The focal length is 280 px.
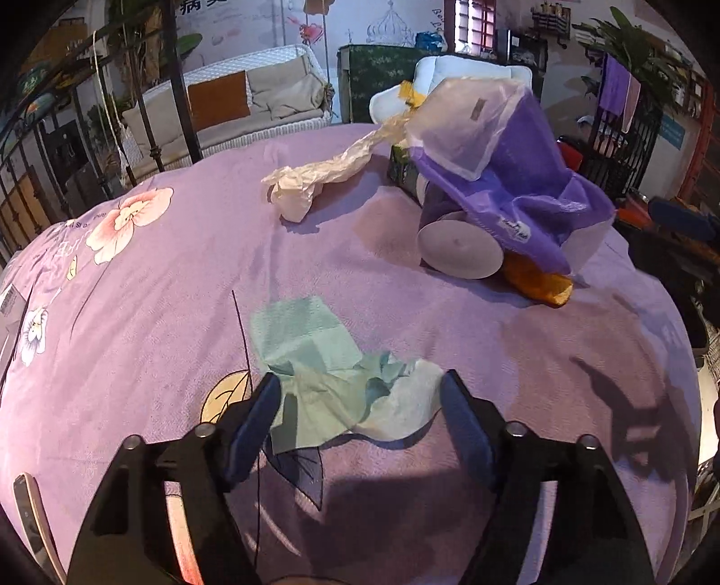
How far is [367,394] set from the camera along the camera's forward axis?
4.40 inches

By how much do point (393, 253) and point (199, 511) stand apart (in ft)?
0.628

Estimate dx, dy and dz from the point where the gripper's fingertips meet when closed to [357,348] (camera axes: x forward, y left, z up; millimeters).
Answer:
(8, 2, 12)

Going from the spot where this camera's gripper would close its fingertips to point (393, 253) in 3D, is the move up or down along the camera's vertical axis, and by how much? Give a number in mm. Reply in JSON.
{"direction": "up", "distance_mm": 71}

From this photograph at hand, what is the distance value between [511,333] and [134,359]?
9.75 inches

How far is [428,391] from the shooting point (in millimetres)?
112

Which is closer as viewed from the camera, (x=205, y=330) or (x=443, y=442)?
(x=443, y=442)

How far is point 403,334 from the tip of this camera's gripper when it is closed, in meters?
0.037

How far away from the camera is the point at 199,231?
0.736 ft

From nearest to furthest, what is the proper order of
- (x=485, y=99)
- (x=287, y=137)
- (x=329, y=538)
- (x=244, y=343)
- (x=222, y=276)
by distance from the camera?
1. (x=329, y=538)
2. (x=485, y=99)
3. (x=244, y=343)
4. (x=222, y=276)
5. (x=287, y=137)

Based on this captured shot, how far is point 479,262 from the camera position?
174 millimetres

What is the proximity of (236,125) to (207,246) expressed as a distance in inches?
50.92

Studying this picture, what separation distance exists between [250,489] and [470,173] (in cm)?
19.1

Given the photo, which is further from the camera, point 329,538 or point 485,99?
point 485,99

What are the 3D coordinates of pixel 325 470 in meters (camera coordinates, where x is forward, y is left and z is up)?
(0.105, 0.016, -0.073)

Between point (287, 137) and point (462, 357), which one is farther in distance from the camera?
point (287, 137)

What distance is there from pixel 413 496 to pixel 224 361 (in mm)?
123

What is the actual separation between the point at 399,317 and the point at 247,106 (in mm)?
1674

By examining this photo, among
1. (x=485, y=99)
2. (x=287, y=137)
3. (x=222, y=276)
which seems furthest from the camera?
(x=287, y=137)

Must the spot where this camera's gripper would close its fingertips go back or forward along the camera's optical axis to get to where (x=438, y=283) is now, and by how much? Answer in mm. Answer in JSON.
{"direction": "forward", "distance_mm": 51}

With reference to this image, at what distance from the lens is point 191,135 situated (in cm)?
55.2

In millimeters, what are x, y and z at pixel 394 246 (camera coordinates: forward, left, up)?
(206, -26, 43)

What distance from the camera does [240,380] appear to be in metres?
0.137

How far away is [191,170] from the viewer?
0.301 metres

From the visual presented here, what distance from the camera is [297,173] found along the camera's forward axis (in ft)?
0.680

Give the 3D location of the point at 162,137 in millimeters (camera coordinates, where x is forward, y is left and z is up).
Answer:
(1051, 1133, 947)

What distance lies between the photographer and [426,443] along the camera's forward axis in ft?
0.363
